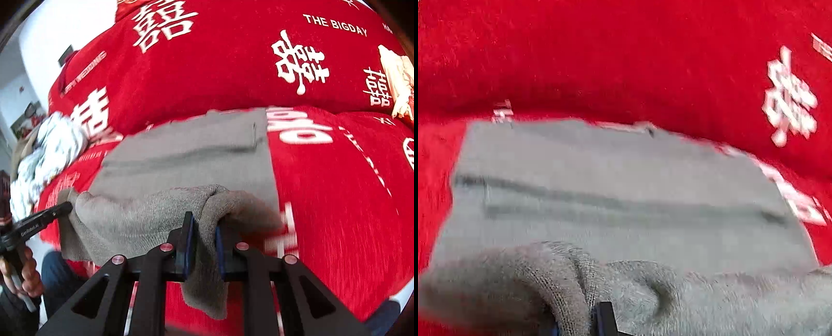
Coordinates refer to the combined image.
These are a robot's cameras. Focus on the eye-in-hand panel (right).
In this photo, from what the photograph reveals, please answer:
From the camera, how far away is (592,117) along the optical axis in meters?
0.507

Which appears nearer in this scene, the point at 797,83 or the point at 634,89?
the point at 634,89

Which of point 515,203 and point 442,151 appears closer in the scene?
point 515,203

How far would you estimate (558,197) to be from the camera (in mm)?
270

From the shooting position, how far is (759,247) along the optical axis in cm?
29.6

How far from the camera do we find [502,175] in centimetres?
26.7

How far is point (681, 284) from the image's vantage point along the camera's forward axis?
5.50 inches

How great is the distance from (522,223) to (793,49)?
65.4 cm

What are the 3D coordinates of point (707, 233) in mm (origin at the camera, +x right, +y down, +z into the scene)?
(85, 63, 289)

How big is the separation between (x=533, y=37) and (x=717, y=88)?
31.7cm

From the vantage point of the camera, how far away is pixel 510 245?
0.690ft

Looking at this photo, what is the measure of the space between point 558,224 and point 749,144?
1.578ft

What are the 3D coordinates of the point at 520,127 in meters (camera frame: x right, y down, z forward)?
(-0.144, -0.062, 0.402)

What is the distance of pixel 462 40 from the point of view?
1.293ft

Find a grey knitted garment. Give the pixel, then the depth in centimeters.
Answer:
(615,195), 29.4 centimeters

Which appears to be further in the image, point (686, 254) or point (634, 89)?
point (634, 89)

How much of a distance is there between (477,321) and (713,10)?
1.866 feet

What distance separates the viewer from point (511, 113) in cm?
48.0

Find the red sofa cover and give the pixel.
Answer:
[576,51]
